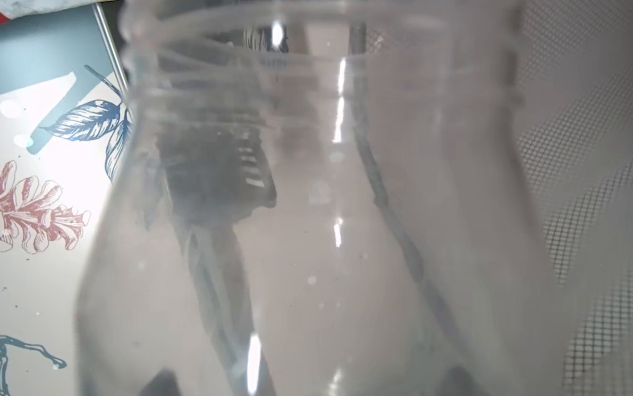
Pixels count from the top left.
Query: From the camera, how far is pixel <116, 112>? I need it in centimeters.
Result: 38.0 centimeters.
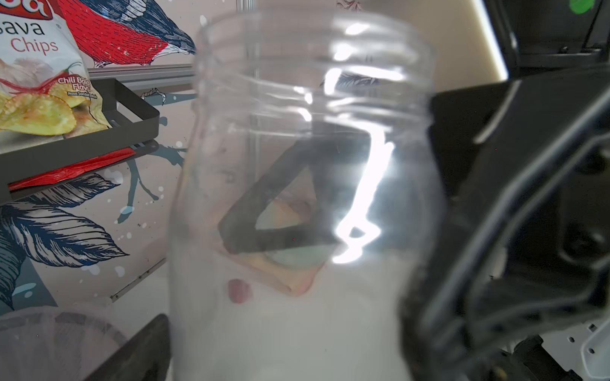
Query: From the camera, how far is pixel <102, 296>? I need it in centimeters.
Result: 54.9 centimeters.
